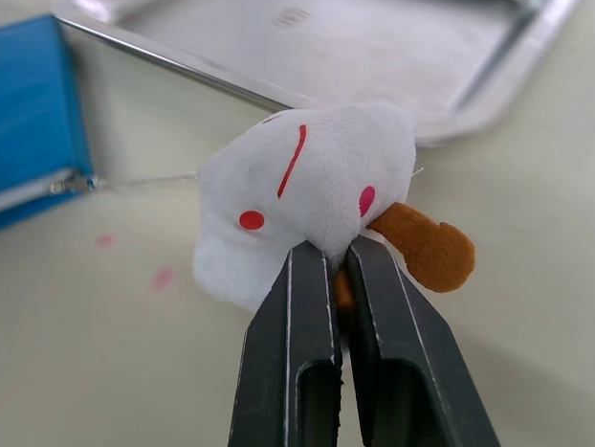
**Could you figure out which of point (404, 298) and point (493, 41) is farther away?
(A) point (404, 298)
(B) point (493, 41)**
(B) point (493, 41)

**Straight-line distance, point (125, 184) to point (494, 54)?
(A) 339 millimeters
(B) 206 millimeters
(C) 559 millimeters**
(B) 206 millimeters

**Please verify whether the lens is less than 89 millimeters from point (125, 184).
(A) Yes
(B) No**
(B) No

